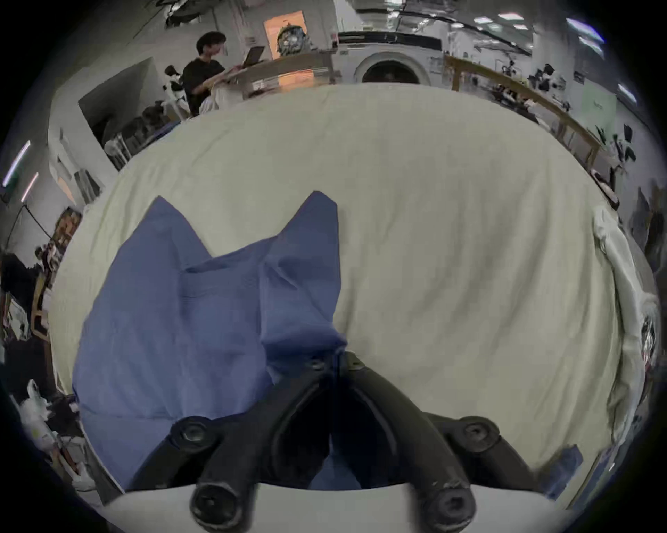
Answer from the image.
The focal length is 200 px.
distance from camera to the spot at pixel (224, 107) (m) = 0.591
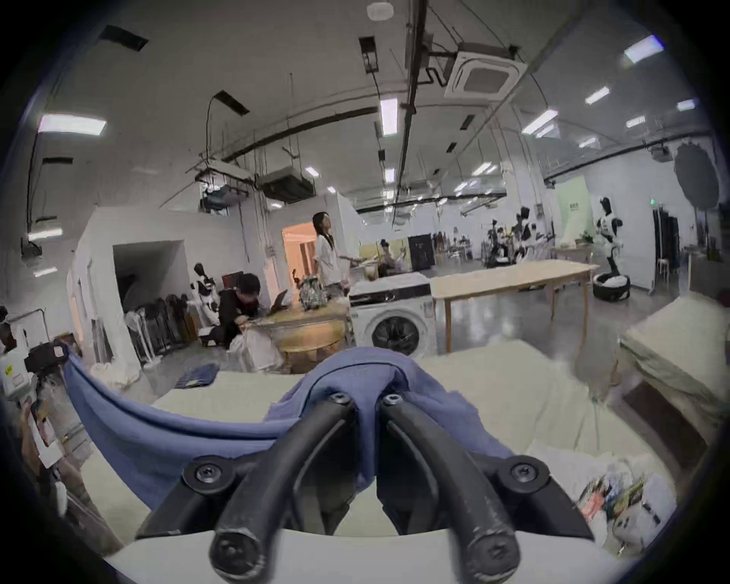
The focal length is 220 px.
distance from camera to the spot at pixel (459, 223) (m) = 7.484
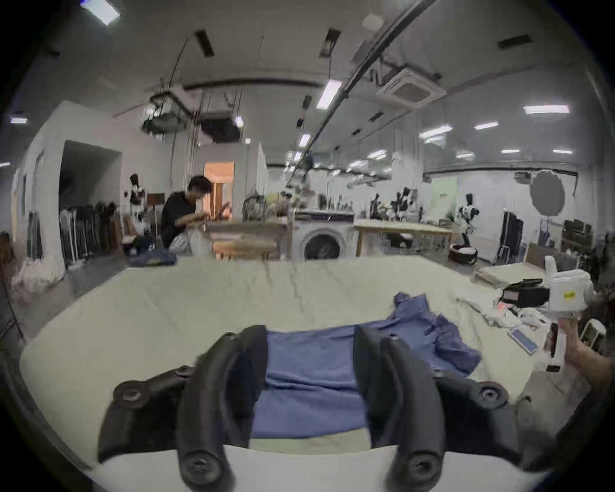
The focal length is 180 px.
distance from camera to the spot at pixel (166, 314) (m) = 0.437
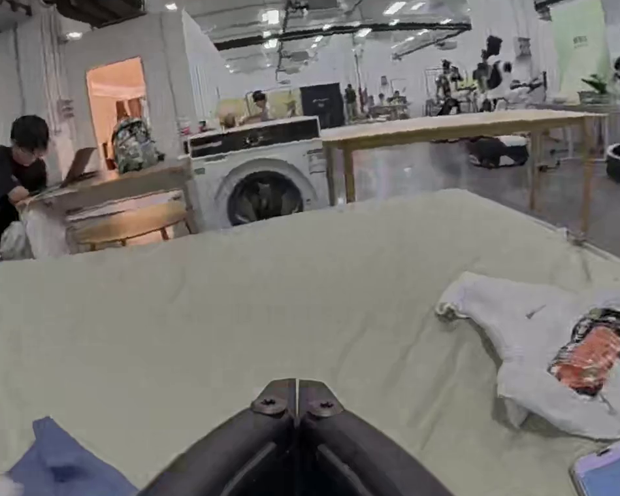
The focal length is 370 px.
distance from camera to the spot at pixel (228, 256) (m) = 0.891
